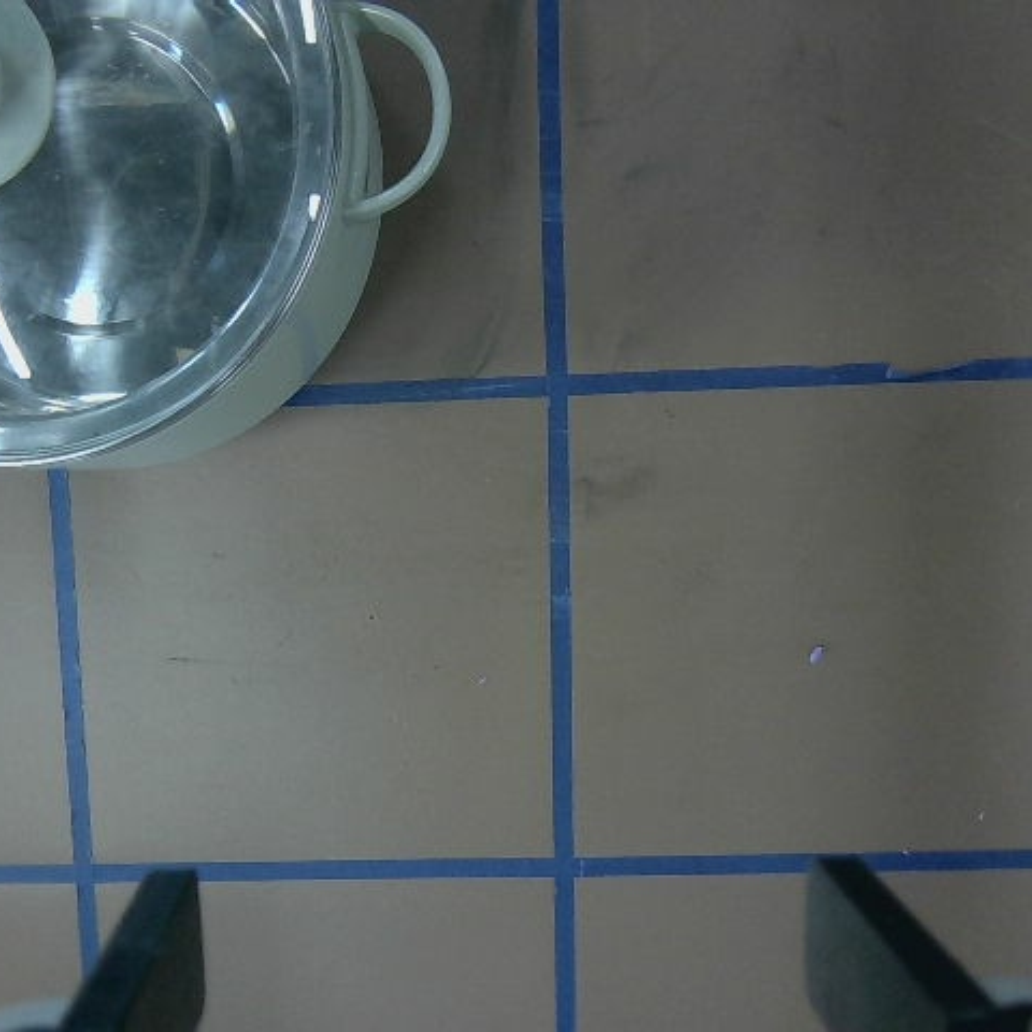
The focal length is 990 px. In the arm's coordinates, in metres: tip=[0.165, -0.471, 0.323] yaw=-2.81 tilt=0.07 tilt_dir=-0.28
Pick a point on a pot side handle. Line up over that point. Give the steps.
Pot side handle: pixel (357, 209)
Where the gripper would land: (487, 600)
Offset right in the picture ≈ -0.043 m
Offset up in the picture ≈ 0.155 m
Picture right, in the arm's axes = (cos(yaw), sin(yaw)) = (cos(-2.81), sin(-2.81)) = (-0.946, -0.326)
Picture up, in the arm's axes = (-sin(yaw), cos(yaw)) = (0.326, -0.946)
Move = offset right * picture right + offset up * picture up = -0.043 * (-0.946, -0.326) + 0.155 * (0.326, -0.946) = (0.091, -0.133) m
Goal = tip + move = (0.165, -0.471) + (0.091, -0.133) = (0.256, -0.604) m
Distance to move = sqrt(0.091^2 + (-0.133)^2) = 0.161 m
Lined up already (within 0.02 m)? 0.161 >= 0.02, so no
